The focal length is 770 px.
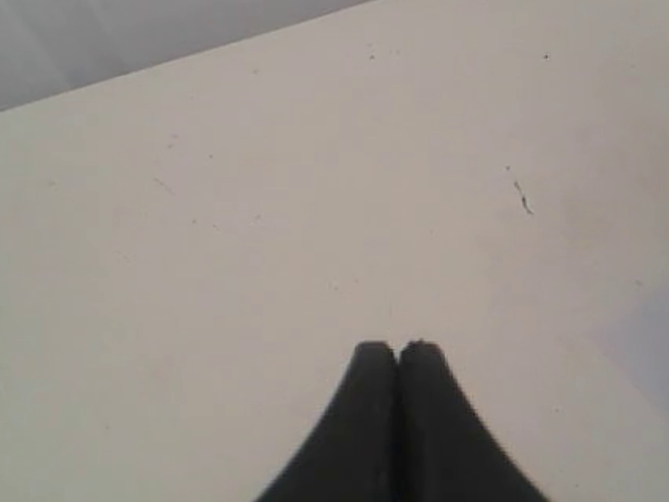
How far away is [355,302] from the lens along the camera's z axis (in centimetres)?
44.8

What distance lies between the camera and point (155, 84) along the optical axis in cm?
68.4

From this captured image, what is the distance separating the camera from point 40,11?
0.685m

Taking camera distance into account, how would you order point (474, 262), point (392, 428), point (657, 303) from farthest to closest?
point (474, 262)
point (657, 303)
point (392, 428)

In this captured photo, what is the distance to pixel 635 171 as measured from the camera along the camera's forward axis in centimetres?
45.3

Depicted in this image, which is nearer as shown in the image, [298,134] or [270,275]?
[270,275]

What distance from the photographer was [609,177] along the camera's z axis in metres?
0.455

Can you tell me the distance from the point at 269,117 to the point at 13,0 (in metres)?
0.258

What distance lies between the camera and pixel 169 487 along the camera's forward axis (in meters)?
0.404

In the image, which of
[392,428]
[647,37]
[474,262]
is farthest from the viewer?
[647,37]

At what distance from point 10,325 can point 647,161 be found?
0.412 metres

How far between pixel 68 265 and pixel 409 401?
487 mm

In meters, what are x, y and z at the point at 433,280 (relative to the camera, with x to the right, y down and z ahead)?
(0.056, 0.017, 0.441)

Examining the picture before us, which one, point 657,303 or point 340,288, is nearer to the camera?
point 657,303

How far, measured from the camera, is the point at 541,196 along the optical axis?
46.0 centimetres

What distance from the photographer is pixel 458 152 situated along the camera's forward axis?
1.672 ft

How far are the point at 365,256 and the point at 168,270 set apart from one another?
0.133 meters

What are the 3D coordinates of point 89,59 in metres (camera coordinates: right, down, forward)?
(-0.227, -0.179, 0.731)

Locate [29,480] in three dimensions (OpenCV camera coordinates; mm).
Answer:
(-159, 119, 433)

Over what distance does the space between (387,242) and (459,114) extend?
125 mm

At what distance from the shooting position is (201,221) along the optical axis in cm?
53.7

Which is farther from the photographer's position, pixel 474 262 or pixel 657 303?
pixel 474 262

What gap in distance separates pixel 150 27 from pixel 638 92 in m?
0.438
